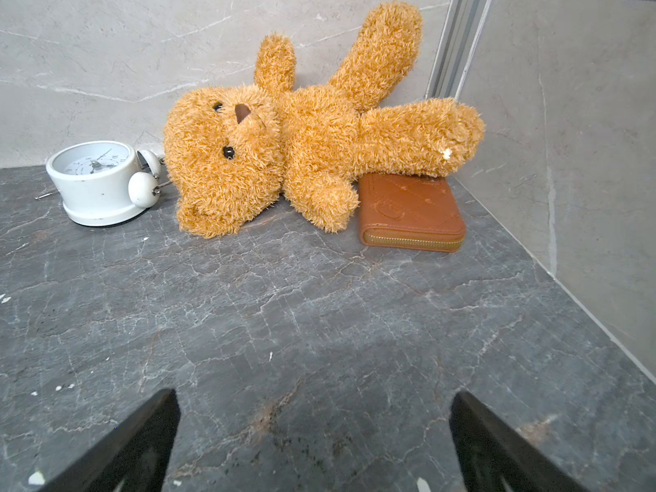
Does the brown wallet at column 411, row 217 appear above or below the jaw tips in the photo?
Above.

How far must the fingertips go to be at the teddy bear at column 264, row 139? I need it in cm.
21.4 cm.

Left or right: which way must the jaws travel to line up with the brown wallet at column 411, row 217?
Right.

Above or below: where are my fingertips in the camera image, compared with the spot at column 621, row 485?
Above.

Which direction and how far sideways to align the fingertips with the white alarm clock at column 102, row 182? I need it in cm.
Left by 20.2 cm.

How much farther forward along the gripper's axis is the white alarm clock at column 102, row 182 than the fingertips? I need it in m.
0.190 m.

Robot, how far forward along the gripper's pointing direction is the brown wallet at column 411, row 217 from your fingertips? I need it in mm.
196 mm.

